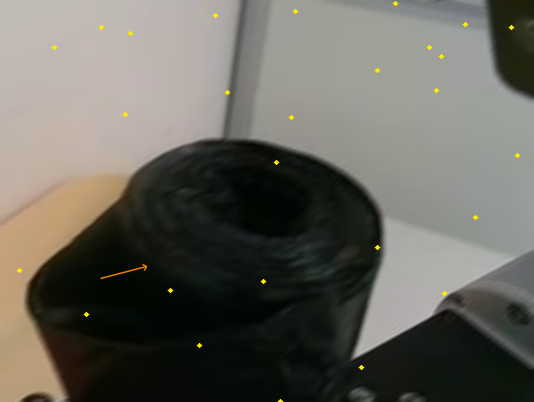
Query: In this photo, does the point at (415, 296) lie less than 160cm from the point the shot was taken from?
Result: Yes
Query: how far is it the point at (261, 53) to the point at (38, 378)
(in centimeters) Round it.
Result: 55
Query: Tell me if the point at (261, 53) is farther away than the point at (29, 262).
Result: Yes
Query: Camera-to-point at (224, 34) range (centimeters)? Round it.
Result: 87
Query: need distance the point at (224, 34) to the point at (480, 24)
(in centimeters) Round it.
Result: 30
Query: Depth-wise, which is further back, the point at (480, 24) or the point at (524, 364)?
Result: point at (480, 24)
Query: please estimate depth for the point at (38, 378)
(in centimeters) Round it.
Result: 49
